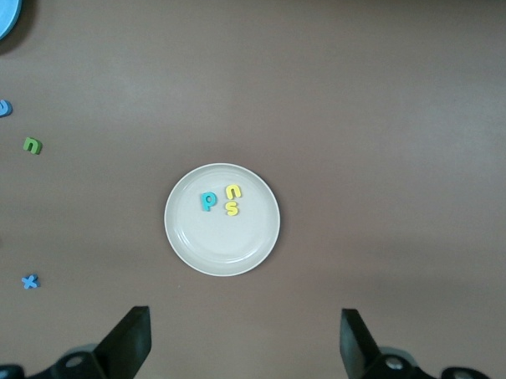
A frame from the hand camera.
> In the left-right direction, how far is the plate near (222, 217) from the fingers, in cm?
7.0 to the left
> If the end effector travels 20 centimeters straight along where it's pointed, does it stop short of the plate near (222, 217)? True or false?
true
